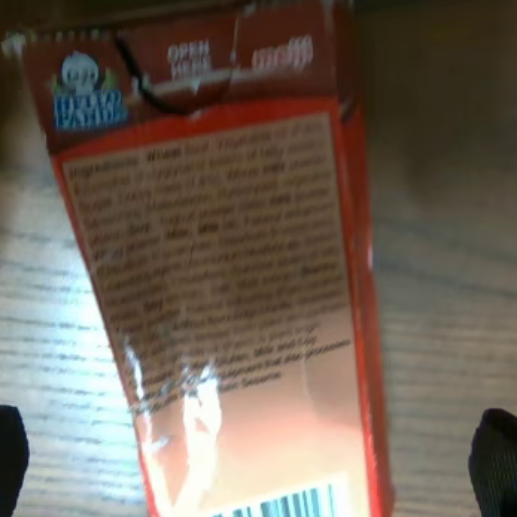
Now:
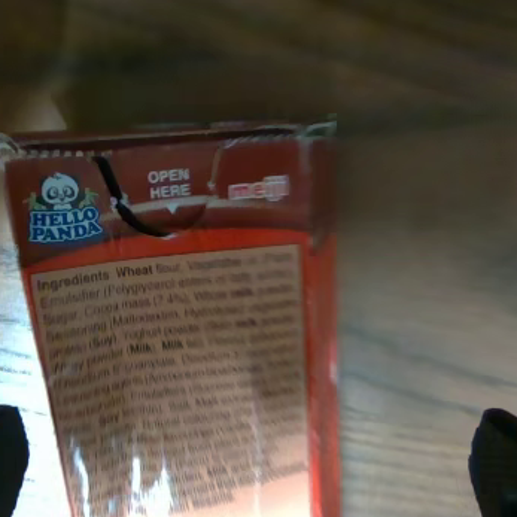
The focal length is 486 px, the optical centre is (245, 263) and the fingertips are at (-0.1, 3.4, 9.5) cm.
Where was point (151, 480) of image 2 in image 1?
[200, 364]
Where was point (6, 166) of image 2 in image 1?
[23, 49]
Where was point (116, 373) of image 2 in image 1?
[156, 260]
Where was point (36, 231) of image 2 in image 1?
[61, 116]
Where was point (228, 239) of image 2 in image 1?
[256, 112]
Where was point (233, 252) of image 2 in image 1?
[261, 126]
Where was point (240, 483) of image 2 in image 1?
[288, 360]
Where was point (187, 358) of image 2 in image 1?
[224, 241]
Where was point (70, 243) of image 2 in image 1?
[97, 128]
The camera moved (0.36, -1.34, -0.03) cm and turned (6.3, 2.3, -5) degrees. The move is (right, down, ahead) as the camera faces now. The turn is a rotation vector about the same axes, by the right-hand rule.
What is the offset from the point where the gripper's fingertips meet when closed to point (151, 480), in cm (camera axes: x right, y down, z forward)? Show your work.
Same point in image 1: (200, 364)
Lens distortion: small
With the camera's turn undone = (200, 364) rotated by (-6.3, -2.3, 5) degrees = (167, 416)
Shift in y = 416 - 480 = -64 px
Pixels from centre = 416 - 263 = 153 px
Depth = (focal length * move down - pixels from centre * move ahead) / shift = (486 * (-1.34) - 153 * (-0.03)) / (-64) = (-651.24 - (-4.59)) / (-64) = -646.65 / (-64) = 10.1 cm
Right of the camera = (x - centre x) * depth / focal length = (151 - 245) * 10.1 / 486 = -2.0 cm
Down from the camera = (y - centre y) * depth / focal length = (480 - 263) * 10.1 / 486 = 4.5 cm
From the fingertips = (right, down, depth) - fingertips = (-2.0, 4.5, 10.1) - (-0.1, 3.4, 9.5) = (-1.9, 1.1, 0.6) cm
Between the fingers? maybe
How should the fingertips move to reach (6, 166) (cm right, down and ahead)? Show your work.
Same point in image 1: (23, 49)
Lens distortion: small
With the camera's turn undone = (23, 49) rotated by (-6.3, -2.3, 5) degrees = (26, 88)
Shift in y = 88 - 166 = -78 px
Pixels from centre = 88 - 263 = -175 px
Depth = (focal length * move down - pixels from centre * move ahead) / shift = (486 * (-1.34) - (-175) * (-0.03)) / (-78) = (-651.24 - 5.25) / (-78) = -656.49 / (-78) = 8.4 cm
Right of the camera = (x - centre x) * depth / focal length = (6 - 245) * 8.4 / 486 = -4.1 cm
Down from the camera = (y - centre y) * depth / focal length = (166 - 263) * 8.4 / 486 = -1.7 cm
From the fingertips = (right, down, depth) - fingertips = (-4.1, -1.7, 8.4) - (-0.1, 3.4, 9.5) = (-4.0, -5.1, -1.1) cm
Between the fingers? no
